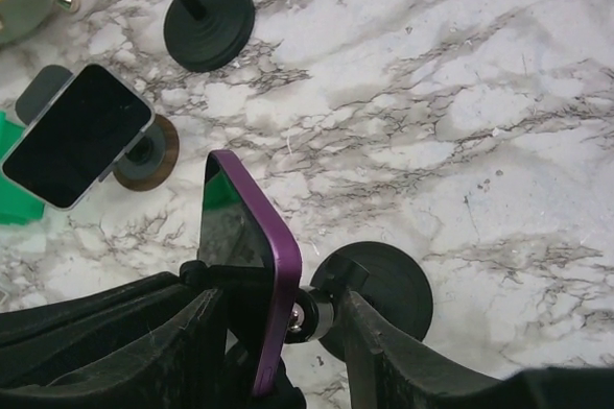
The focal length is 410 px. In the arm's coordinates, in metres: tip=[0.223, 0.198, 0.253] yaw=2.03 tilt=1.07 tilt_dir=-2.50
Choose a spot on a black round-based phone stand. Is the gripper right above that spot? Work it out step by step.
Black round-based phone stand: pixel (207, 27)
Going straight down, the gripper lands at: (285, 303)
Offset right in the picture: about -0.169 m
Offset up in the picture: about 0.313 m
Picture right, in the arm's axes = (cos(yaw), sin(yaw)) = (cos(2.03), sin(2.03)) = (-0.443, 0.896)
Picture up, in the arm's axes = (-sin(yaw), cos(yaw)) = (-0.896, -0.443)
Move = offset right * picture right + offset up * picture up = -0.169 * (-0.443, 0.896) + 0.313 * (-0.896, -0.443) = (-0.206, -0.290) m
New position = tip + move = (0.223, 0.198) + (-0.206, -0.290) = (0.017, -0.092) m
Length of the move = sqrt((-0.206)^2 + (-0.290)^2) = 0.356 m
Lined up (within 0.02 m)? 0.356 >= 0.02, so no
